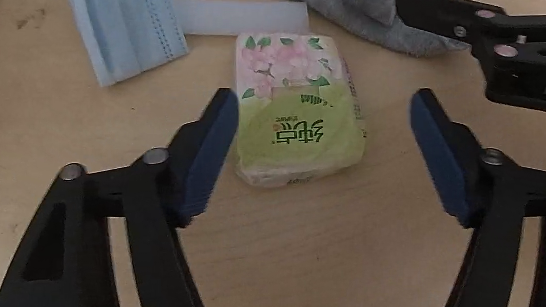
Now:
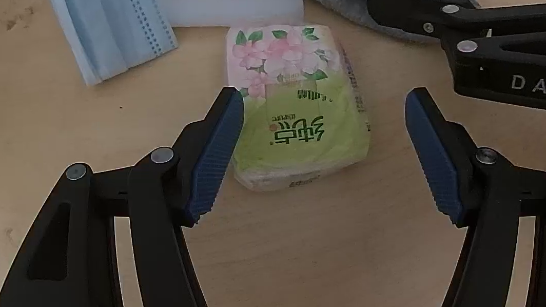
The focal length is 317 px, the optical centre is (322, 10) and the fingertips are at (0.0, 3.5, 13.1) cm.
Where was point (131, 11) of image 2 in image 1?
[147, 17]
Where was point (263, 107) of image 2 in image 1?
[268, 108]
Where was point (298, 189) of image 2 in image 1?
[297, 187]
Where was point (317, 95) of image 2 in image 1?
[319, 100]
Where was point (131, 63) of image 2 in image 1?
[144, 66]
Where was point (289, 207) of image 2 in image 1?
[289, 203]
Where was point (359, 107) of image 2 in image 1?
[357, 114]
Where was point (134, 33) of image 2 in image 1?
[149, 38]
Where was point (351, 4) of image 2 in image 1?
[353, 18]
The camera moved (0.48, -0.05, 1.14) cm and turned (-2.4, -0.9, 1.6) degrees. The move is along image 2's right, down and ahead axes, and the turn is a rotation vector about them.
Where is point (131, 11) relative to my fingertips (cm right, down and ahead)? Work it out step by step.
Match in image 1: (147, 17)
Lens distortion: too large to triangulate
Estimated depth ≈ 12.0 cm
Right of the camera ≈ -8.3 cm
Down from the camera ≈ 0.0 cm
Offset = (right, down, depth) - fingertips = (-8.3, 0.0, 12.0) - (0.0, 3.5, 13.1) = (-8.3, -3.5, -1.1) cm
Between the fingers? no
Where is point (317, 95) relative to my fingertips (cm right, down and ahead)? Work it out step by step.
Match in image 1: (319, 100)
Lens distortion: small
With the camera's turn undone = (319, 100) rotated by (2.4, 0.9, -1.6) degrees = (326, 86)
Parallax in x = 326 - 317 = 9 px, too small to triangulate
Estimated depth ≈ 12.7 cm
Right of the camera = (x - centre x) × depth / focal length = (317 - 322) × 12.7 / 317 = -0.2 cm
Down from the camera = (y - centre y) × depth / focal length = (95 - 10) × 12.7 / 317 = 3.4 cm
Offset = (right, down, depth) - fingertips = (-0.2, 3.4, 12.7) - (0.0, 3.5, 13.1) = (-0.2, -0.1, -0.4) cm
Between the fingers? yes
